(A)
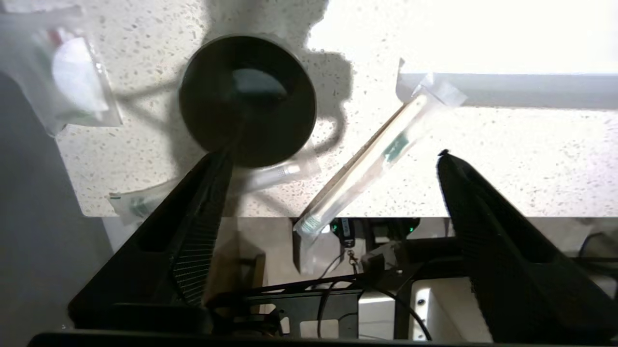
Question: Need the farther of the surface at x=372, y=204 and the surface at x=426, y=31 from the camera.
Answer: Of the surface at x=372, y=204 and the surface at x=426, y=31, the one with the larger depth is the surface at x=372, y=204.

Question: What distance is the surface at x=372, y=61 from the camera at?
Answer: The surface at x=372, y=61 is at a depth of 274 mm.

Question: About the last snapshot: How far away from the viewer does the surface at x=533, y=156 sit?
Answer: Relative to the camera, the surface at x=533, y=156 sits at a depth of 326 mm.

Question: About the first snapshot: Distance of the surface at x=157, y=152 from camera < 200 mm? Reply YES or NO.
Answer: NO

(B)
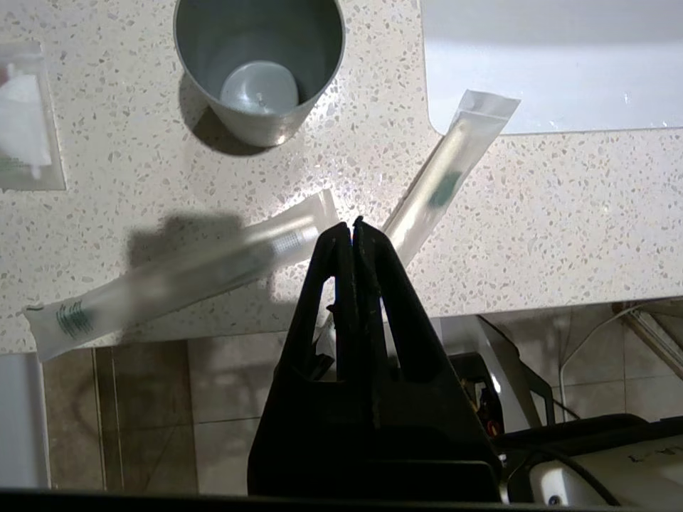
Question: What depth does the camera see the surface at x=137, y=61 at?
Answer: From the lens, the surface at x=137, y=61 is about 302 mm away.

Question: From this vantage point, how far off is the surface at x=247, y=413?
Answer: The distance between the camera and the surface at x=247, y=413 comes out to 1179 mm.

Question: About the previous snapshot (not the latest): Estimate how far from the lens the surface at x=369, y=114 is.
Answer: The surface at x=369, y=114 is at a depth of 296 mm.

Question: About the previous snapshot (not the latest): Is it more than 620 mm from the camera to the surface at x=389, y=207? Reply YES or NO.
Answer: NO

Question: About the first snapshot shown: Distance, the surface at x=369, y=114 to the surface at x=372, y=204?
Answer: The straight-line distance between the surface at x=369, y=114 and the surface at x=372, y=204 is 102 mm.

